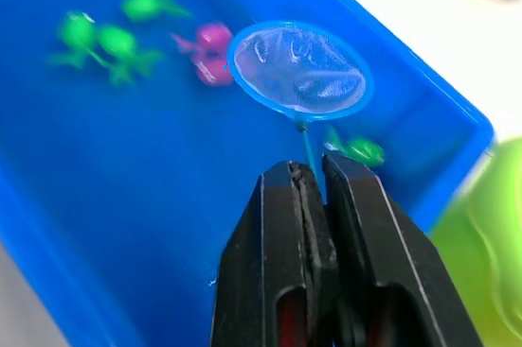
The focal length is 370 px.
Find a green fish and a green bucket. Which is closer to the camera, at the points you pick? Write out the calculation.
Green fish: pixel (361, 150), depth ≈ 21.7 cm
Green bucket: pixel (504, 240), depth ≈ 14.6 cm
Depths: 14.6 < 21.7
Answer: green bucket
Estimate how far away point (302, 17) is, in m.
0.227
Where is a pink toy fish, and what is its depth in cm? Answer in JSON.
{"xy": [213, 37], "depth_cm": 22.4}
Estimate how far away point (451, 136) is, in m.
0.199
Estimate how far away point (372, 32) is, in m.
0.209
